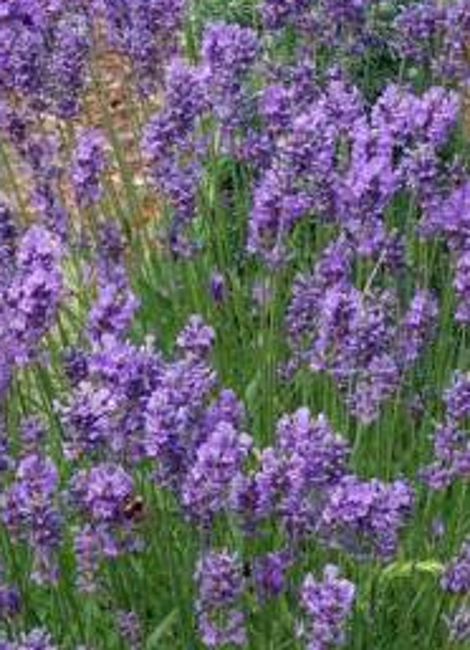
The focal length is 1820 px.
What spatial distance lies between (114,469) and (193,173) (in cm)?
90

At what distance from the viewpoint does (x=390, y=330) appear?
2.46 m

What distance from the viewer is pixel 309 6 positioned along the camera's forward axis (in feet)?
9.68

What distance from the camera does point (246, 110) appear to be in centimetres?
287

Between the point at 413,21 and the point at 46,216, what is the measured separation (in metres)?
0.67

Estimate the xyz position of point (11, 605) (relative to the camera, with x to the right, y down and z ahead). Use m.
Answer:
(-0.26, 0.33, 2.11)

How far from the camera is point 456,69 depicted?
2.99m

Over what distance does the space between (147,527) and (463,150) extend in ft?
3.59

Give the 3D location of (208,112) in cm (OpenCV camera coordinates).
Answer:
(-5, -36, 309)

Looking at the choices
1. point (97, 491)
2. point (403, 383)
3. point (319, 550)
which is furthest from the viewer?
point (403, 383)

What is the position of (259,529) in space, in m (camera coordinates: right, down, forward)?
(0.03, 0.25, 2.24)

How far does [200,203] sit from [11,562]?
0.95m

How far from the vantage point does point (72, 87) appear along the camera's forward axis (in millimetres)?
2876

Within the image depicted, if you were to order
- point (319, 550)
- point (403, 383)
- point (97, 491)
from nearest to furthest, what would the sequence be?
point (97, 491)
point (319, 550)
point (403, 383)

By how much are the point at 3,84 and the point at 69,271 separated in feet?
2.42

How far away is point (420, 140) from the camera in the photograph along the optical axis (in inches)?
103

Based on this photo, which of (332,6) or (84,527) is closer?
(84,527)

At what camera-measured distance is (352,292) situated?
2.24 m

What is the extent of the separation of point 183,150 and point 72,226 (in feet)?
1.70

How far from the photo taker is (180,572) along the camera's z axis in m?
2.41

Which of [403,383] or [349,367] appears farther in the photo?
[403,383]

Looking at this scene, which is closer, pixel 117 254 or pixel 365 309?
pixel 365 309

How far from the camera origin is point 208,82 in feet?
9.06
